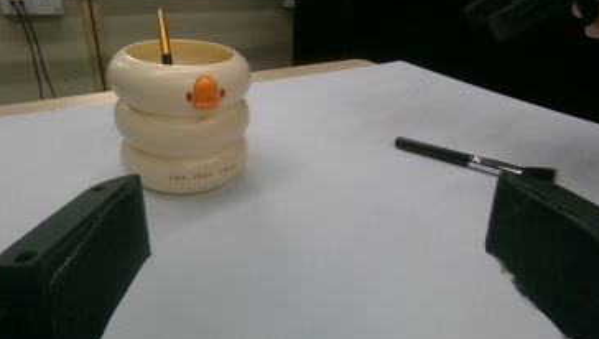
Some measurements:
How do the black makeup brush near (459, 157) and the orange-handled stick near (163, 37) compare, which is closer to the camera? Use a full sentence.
The black makeup brush near (459, 157) and the orange-handled stick near (163, 37) differ in depth, and the closer of them is the orange-handled stick.
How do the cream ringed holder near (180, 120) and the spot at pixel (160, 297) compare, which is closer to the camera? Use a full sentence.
The cream ringed holder near (180, 120) and the spot at pixel (160, 297) differ in depth, and the closer of them is the spot at pixel (160, 297).
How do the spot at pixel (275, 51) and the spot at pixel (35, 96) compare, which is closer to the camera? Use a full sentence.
The spot at pixel (275, 51) and the spot at pixel (35, 96) differ in depth, and the closer of them is the spot at pixel (35, 96).
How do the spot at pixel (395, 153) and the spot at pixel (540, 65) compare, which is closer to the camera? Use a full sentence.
The spot at pixel (395, 153) and the spot at pixel (540, 65) differ in depth, and the closer of them is the spot at pixel (395, 153).
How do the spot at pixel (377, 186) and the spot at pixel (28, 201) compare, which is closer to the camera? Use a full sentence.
The spot at pixel (377, 186) and the spot at pixel (28, 201) differ in depth, and the closer of them is the spot at pixel (28, 201).
